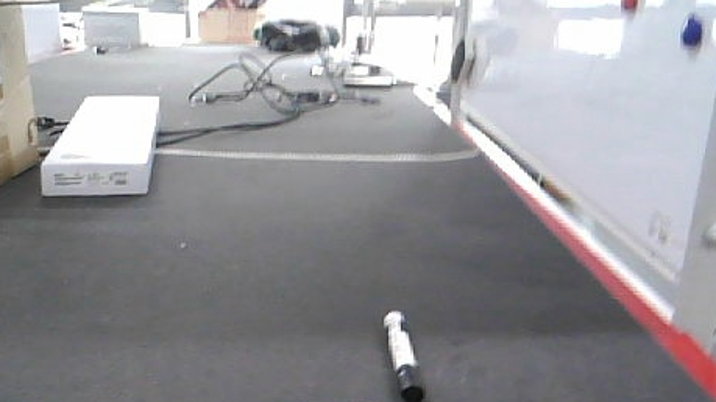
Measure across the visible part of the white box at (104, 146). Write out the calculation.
Physical size ≈ 14.2 cm
Endpoints: (55, 146), (155, 146)
Apparent size = 155 − 55 = 100 px
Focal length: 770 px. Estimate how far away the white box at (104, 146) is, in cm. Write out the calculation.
Depth = focal length × physical size / apparent size = 770 × 14.2 / 100 = 109.3 cm
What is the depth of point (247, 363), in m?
0.63
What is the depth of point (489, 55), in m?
1.52
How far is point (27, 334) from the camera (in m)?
0.67
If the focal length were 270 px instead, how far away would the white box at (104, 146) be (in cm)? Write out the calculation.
Depth = focal length × physical size / apparent size = 270 × 14.2 / 100 = 38.3 cm
